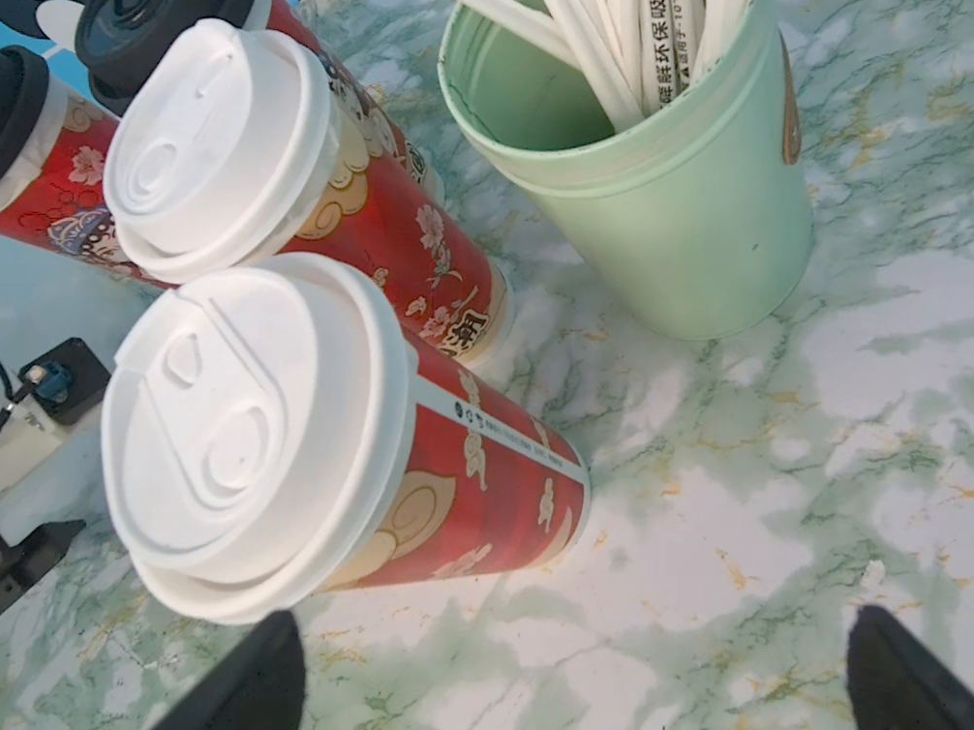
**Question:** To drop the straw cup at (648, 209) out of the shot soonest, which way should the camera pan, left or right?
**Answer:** left

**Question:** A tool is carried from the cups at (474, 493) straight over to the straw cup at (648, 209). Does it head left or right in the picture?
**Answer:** right

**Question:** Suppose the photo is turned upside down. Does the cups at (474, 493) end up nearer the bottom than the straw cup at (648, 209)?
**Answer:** no

